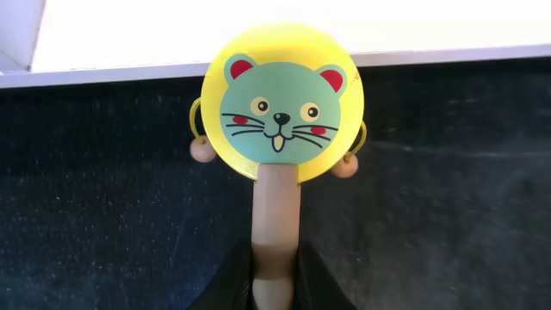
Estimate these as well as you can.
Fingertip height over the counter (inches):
4.2
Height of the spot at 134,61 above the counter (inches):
3.5
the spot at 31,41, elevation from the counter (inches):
3.6
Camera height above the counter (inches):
8.3
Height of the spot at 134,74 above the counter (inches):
3.3
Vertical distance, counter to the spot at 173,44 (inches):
3.5
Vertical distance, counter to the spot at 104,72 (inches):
3.4
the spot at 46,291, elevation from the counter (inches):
0.0
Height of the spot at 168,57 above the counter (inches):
3.5
